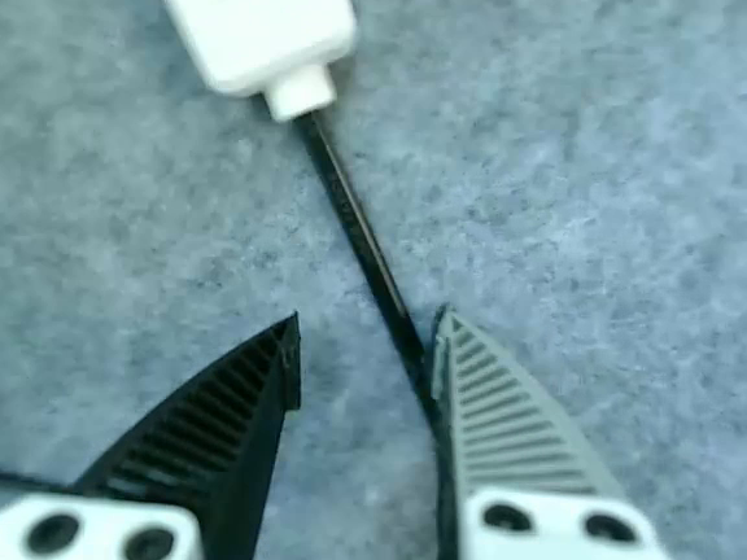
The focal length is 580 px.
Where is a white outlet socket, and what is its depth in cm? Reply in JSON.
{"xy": [257, 14], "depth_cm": 9.6}
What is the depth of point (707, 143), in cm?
10.6
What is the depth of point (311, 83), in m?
0.101
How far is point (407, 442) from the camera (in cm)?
12.1
